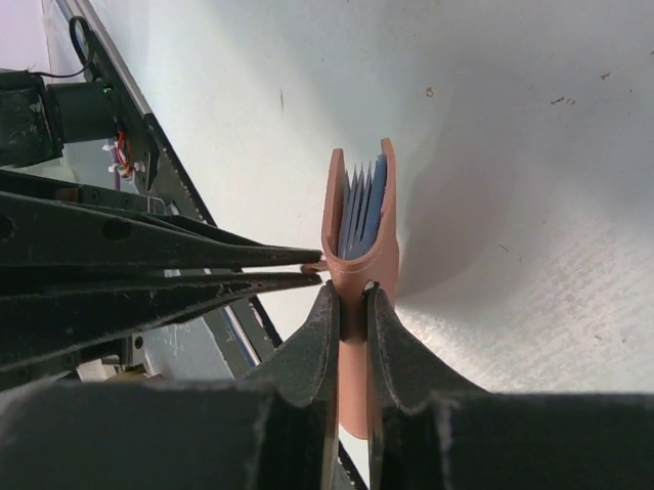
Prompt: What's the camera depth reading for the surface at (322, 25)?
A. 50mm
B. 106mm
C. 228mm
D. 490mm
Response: C

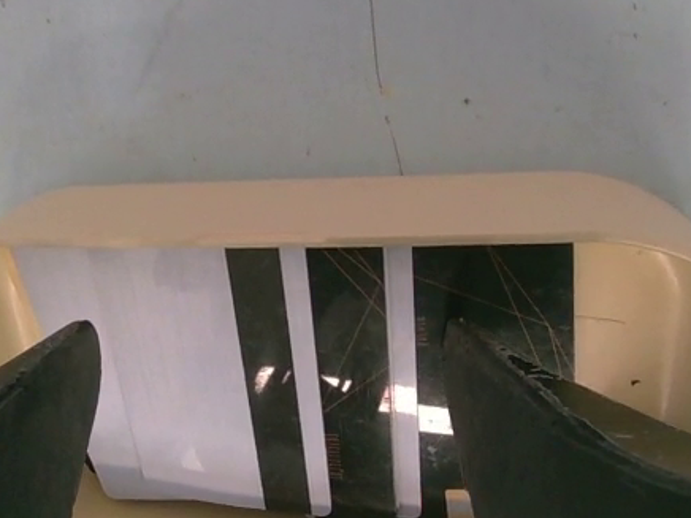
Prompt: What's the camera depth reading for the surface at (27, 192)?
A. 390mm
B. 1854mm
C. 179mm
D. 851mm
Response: C

